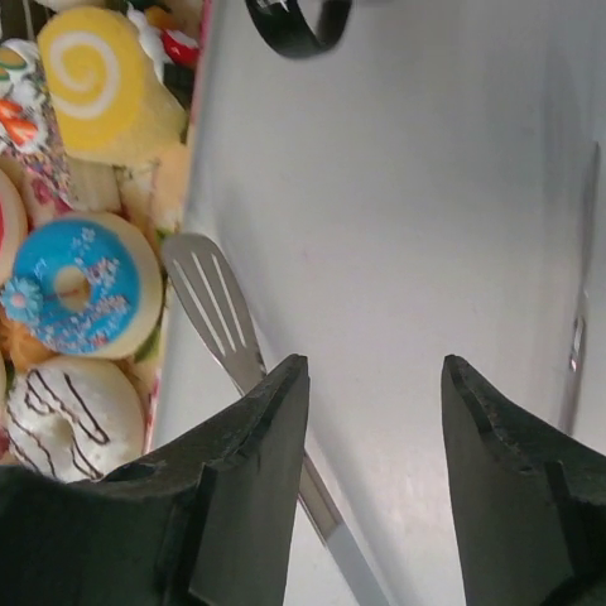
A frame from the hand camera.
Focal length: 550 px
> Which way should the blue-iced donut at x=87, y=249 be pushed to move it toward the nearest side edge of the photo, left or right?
Left
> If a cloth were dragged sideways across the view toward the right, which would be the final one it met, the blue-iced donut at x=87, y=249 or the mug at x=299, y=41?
The mug
